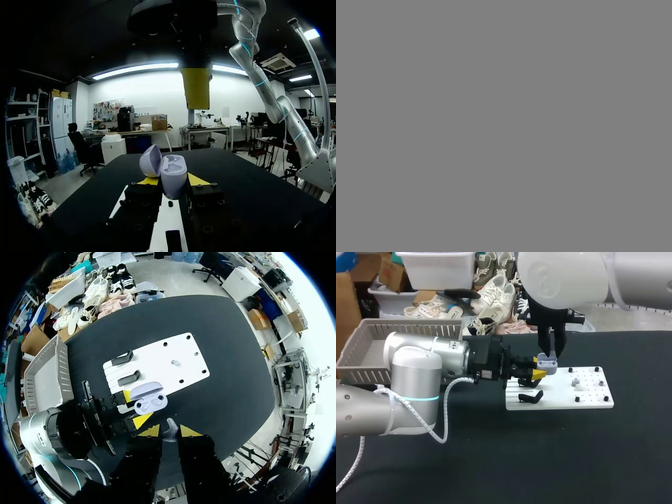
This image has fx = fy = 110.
Q1. How far does the camera sit from the spot at pixel x=249, y=384? Report lengths in centimeters. No need to be exact.
A1. approximately 38 cm

Q2. depth check: the spot at pixel x=238, y=300 beyond the spot at pixel x=194, y=373? Answer yes or no.
A2. yes

Q3. The spot at pixel x=123, y=353 — depth? Report lengths in centimeters. No need to be exact.
A3. approximately 31 cm

Q4. Say the depth of the spot at pixel x=78, y=386. Report lengths in centimeters. No need to be exact.
A4. approximately 28 cm

Q5. Estimate the camera's range to the spot at pixel x=123, y=350. Report lengths in centimeters. No need to be exact.
A5. approximately 31 cm

